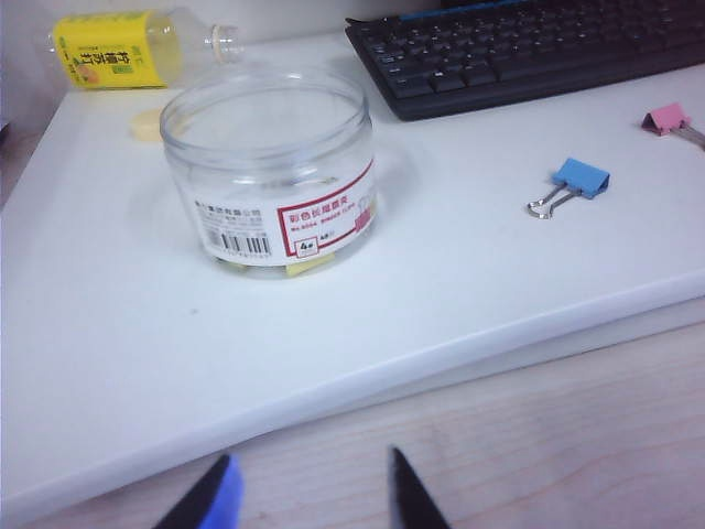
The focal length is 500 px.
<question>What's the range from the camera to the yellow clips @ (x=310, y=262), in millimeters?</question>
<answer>I'd estimate 240 millimeters.</answer>
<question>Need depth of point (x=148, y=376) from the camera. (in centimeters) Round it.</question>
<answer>It's roughly 20 centimeters from the lens.</answer>
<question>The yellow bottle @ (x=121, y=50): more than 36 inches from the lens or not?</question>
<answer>No</answer>
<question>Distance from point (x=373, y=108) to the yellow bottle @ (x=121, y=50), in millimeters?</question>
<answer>~220 millimeters</answer>
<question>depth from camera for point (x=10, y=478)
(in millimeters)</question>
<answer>About 175 millimeters from the camera.</answer>
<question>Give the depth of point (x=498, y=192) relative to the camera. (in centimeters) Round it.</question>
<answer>Around 28 centimeters.</answer>
